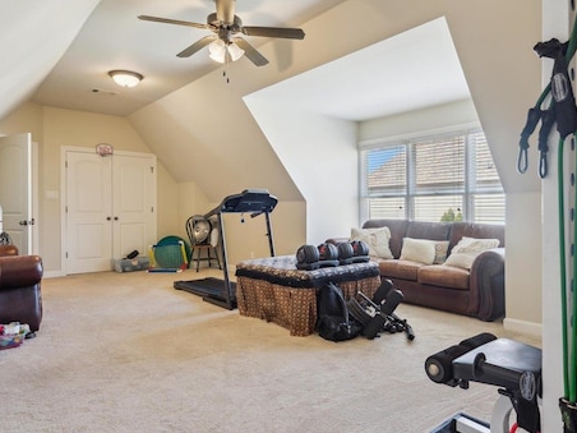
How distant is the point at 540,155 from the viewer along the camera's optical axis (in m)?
1.05

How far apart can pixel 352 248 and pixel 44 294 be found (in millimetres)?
4041

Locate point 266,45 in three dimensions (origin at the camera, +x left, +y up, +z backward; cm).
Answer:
(23, 180, -410)

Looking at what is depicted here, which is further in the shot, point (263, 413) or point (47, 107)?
point (47, 107)

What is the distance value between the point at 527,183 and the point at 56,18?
3.85 meters

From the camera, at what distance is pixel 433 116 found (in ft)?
17.8

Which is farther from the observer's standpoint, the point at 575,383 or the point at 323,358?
the point at 323,358

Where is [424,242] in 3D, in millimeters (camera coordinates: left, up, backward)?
(-1682, -313, -4793)

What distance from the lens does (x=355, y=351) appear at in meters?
2.94

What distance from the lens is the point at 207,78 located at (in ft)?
16.7

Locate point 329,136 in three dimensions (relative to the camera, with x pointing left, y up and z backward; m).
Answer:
(-0.65, 1.25, -6.05)

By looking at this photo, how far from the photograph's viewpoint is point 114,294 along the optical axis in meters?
5.14

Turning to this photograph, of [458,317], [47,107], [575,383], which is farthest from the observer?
[47,107]

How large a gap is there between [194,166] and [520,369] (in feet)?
21.8

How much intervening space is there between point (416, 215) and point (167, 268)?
173 inches

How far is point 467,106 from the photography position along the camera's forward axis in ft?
16.5

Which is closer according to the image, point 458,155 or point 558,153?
point 558,153

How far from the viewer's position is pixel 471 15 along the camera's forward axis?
278cm

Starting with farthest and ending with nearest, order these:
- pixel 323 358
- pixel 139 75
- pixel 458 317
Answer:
1. pixel 139 75
2. pixel 458 317
3. pixel 323 358

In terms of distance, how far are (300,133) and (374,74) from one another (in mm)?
1661

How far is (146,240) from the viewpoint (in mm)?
7630

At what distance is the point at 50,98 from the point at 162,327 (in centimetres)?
451

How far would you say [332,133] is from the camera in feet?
20.0
